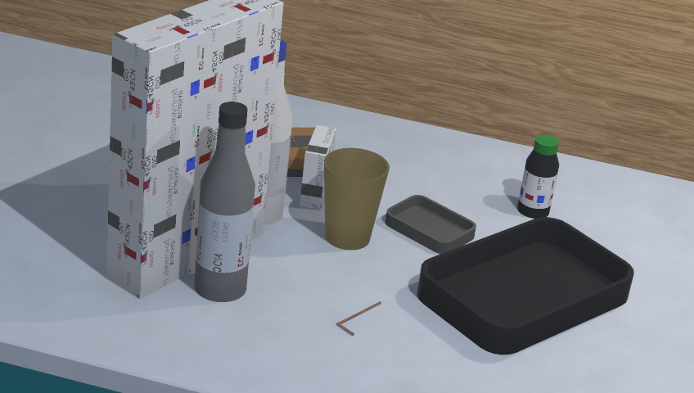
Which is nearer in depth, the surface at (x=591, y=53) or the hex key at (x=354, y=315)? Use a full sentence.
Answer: Of the surface at (x=591, y=53) and the hex key at (x=354, y=315), the shallower in depth is the hex key at (x=354, y=315).
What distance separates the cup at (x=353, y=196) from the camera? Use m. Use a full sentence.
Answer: The scene depth at the cup at (x=353, y=196) is 1.70 m.
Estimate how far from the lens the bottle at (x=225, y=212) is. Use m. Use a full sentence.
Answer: Judging by eye, the bottle at (x=225, y=212) is 1.57 m from the camera.
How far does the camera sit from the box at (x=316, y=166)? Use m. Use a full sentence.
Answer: The distance from the camera to the box at (x=316, y=166) is 1.80 m.
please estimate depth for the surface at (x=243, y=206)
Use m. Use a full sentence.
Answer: The z-distance from the camera to the surface at (x=243, y=206) is 1.58 m.
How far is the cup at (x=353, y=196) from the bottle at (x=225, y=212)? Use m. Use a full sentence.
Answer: The Euclidean distance from the cup at (x=353, y=196) to the bottle at (x=225, y=212) measures 0.19 m.
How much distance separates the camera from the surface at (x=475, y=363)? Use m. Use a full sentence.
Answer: The surface at (x=475, y=363) lies at roughly 1.59 m from the camera.
